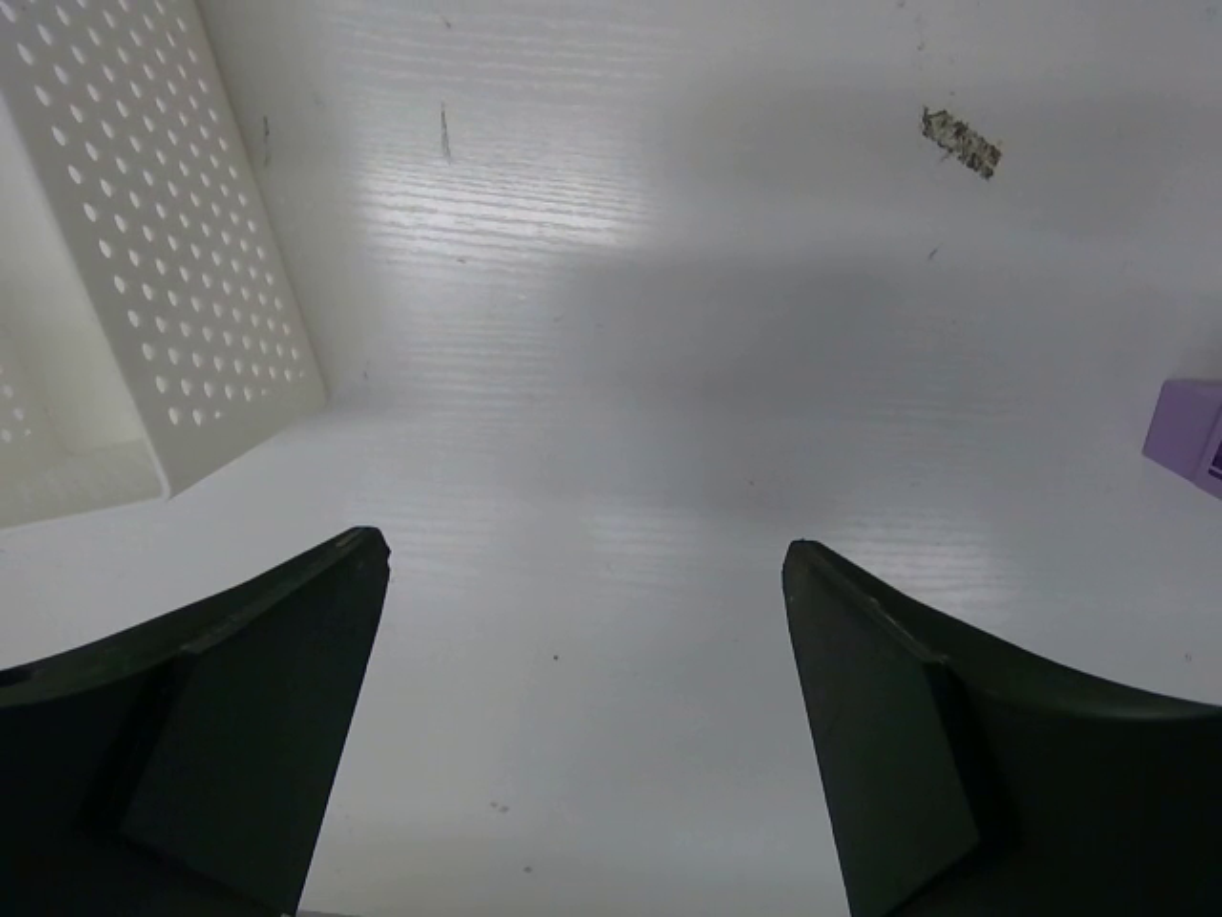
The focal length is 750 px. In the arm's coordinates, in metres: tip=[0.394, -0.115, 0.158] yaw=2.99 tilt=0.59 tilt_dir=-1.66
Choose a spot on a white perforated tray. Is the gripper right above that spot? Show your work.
White perforated tray: at (153, 285)
Where the gripper would land: (613, 399)
Offset right in the picture ≈ -0.124 m
Offset up in the picture ≈ 0.047 m
Picture right, in the arm's axes = (cos(yaw), sin(yaw)) = (cos(2.99), sin(2.99)) = (-0.989, 0.151)
Picture up, in the arm's axes = (-sin(yaw), cos(yaw)) = (-0.151, -0.989)
Move = offset right × picture right + offset up × picture up = -0.124 × (-0.989, 0.151) + 0.047 × (-0.151, -0.989) = (0.116, -0.065) m
New position = tip + move = (0.394, -0.115) + (0.116, -0.065) = (0.510, -0.180) m
Length of the move = √(0.116² + (-0.065)²) = 0.133 m
Lined up (within 0.02 m)? 0.133 ≥ 0.02, so no
